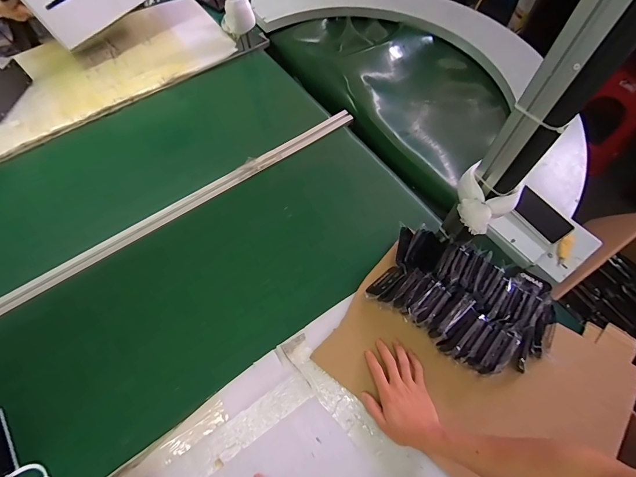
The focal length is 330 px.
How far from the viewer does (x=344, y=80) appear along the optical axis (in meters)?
1.029

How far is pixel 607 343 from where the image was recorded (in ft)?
2.099

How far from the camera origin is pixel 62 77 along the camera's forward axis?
104.8cm

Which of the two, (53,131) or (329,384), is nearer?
(329,384)

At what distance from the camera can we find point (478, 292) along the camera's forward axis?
633 millimetres

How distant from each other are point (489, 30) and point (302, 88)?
0.608m

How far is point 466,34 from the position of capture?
3.532 ft

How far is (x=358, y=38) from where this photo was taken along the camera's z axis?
43.98 inches

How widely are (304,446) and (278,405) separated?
0.082 m

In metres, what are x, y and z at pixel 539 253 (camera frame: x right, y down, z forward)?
(0.481, 0.032, 0.723)

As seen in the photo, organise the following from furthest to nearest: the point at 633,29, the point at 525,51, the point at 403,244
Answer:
the point at 525,51, the point at 403,244, the point at 633,29

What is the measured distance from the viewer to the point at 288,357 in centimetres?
65.1

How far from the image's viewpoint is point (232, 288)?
2.253ft

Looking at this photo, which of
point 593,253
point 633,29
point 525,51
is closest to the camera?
point 633,29

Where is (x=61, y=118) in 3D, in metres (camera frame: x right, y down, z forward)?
(-0.752, -0.354, 0.978)

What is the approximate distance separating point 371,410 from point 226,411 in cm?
26.6

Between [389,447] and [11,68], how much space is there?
1.397 meters

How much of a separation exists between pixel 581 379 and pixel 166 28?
4.939ft

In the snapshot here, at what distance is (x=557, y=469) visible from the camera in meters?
0.375

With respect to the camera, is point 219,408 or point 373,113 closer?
point 219,408

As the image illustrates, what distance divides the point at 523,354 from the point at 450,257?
211 mm

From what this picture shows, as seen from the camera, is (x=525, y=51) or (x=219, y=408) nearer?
(x=219, y=408)

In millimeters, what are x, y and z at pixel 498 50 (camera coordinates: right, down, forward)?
(541, -562, 996)
